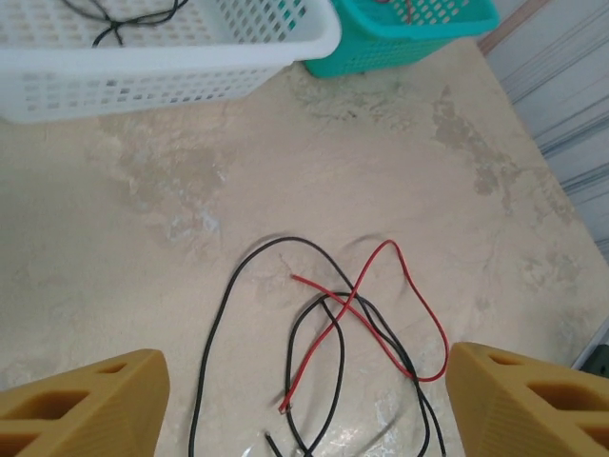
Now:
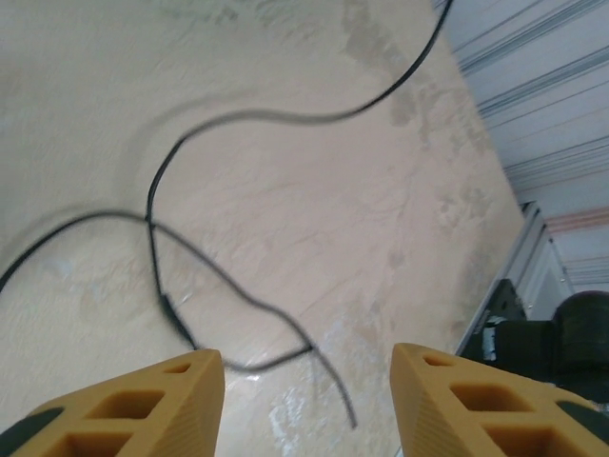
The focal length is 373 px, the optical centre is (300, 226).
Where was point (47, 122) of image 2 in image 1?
[246, 178]
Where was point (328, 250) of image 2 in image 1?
[422, 286]
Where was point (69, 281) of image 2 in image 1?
[252, 275]
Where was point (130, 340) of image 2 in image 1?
[284, 321]
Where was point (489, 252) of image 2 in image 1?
[582, 316]
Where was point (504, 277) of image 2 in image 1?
[602, 343]
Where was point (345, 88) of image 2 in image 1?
[436, 164]
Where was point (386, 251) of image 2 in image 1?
[473, 296]
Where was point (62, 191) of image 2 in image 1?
[251, 220]
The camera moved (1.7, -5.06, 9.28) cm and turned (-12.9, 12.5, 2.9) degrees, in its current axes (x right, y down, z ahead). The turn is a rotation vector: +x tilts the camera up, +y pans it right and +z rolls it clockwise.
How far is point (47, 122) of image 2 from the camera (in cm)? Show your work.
Same point in image 1: (246, 178)
Lens distortion: small
Corrected for the turn = (246, 178) rotated by (12.9, -12.5, -2.9) degrees = (148, 88)
Parallax in x = 148 - 47 = 101 px
Pixels from centre = 148 - 300 = -152 px
Depth = (focal length × move right - pixels from centre × move ahead) / parallax = (373 × 1.7 - (-152) × 9.28) / 101 = (634.1 - (-1410.56)) / 101 = 2044.66 / 101 = 20.2 cm
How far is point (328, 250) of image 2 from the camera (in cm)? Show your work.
Same point in image 1: (422, 286)
Lens distortion: small
Corrected for the turn = (422, 286) rotated by (12.9, -12.5, -2.9) degrees = (336, 196)
Parallax in y = 196 - 250 = -54 px
Pixels from centre = 196 - 226 = -30 px
Depth = (focal length × move down - pixels from centre × move ahead) / parallax = (373 × (-5.06) - (-30) × 9.28) / (-54) = (-1887.38 - (-278.4)) / (-54) = -1608.98 / (-54) = 29.8 cm
